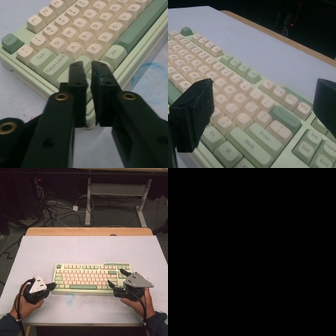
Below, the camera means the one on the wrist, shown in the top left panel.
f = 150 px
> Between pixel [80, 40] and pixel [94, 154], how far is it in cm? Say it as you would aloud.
Eleven centimetres.
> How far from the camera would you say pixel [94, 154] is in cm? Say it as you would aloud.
Thirteen centimetres.
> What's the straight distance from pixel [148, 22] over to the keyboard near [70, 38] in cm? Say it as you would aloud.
Eight centimetres.
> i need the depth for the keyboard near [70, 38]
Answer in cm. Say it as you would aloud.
Sixteen centimetres.
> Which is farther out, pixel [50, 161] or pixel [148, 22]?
Pixel [148, 22].
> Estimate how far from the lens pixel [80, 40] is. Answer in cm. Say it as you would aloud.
Sixteen centimetres.
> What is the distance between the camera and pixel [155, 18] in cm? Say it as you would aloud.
Seventeen centimetres.
